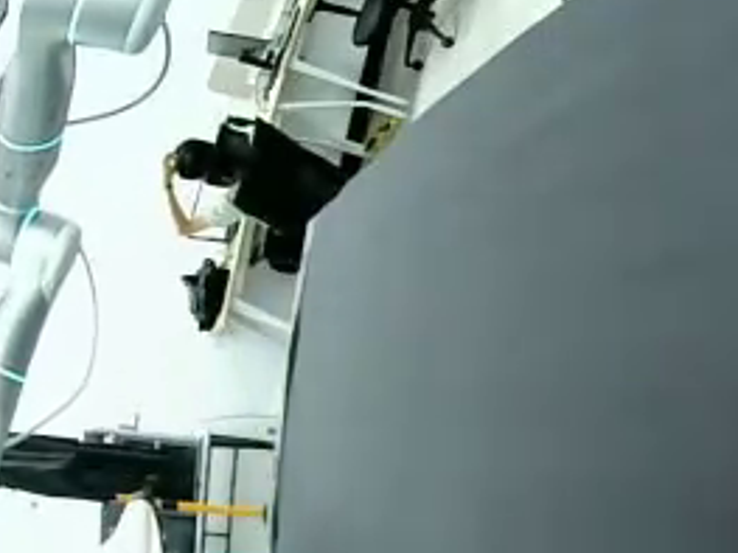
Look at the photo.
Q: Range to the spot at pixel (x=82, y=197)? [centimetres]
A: 326.9 centimetres
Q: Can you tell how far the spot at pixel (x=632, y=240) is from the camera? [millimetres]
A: 384 millimetres
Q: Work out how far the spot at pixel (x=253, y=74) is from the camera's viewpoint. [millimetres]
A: 3622 millimetres
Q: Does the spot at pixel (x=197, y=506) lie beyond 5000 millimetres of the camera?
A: no
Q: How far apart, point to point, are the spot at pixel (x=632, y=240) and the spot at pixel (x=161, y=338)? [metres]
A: 3.197 metres
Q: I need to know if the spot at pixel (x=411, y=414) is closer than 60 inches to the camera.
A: yes
